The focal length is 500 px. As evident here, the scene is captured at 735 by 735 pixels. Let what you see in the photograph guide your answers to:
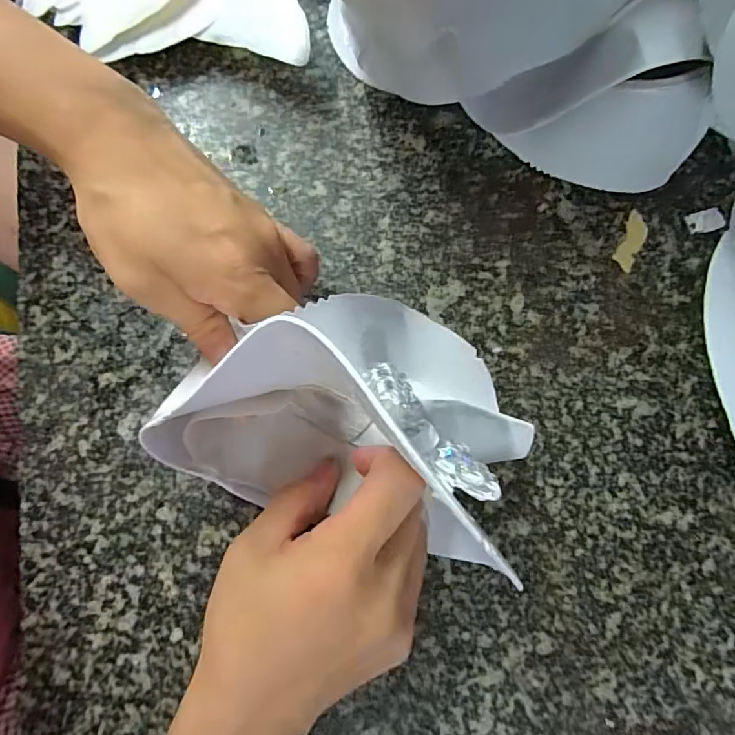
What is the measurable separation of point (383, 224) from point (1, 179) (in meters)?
0.49

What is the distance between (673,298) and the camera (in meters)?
0.25

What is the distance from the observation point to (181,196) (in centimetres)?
18.1

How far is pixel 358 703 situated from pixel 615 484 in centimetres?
15.0

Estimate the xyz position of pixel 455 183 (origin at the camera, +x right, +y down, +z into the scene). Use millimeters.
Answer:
(48, -99, 264)

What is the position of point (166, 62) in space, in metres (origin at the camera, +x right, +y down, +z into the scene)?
(-0.112, -0.171, 0.282)

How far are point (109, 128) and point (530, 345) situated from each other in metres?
0.20

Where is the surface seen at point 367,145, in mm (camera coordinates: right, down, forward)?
(1, -121, 270)

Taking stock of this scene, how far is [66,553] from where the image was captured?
0.763 ft

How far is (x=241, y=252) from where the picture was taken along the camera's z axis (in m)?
0.18

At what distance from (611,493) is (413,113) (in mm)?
221

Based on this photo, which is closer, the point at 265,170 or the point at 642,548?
the point at 642,548

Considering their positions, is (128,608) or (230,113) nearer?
(128,608)

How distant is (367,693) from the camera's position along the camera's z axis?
0.708 ft

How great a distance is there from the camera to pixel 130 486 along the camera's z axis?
23.7 cm

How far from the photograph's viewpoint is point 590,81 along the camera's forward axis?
0.21m

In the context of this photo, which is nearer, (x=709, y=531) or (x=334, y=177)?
(x=709, y=531)

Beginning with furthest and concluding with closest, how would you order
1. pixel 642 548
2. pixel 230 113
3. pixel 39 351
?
pixel 230 113 → pixel 39 351 → pixel 642 548

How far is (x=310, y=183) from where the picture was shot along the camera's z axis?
0.27m

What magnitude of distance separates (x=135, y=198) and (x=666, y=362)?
0.799ft

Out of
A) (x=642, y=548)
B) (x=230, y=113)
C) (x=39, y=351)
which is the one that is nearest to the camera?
(x=642, y=548)

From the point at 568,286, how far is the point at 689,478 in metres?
0.11

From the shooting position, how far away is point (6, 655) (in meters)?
0.31
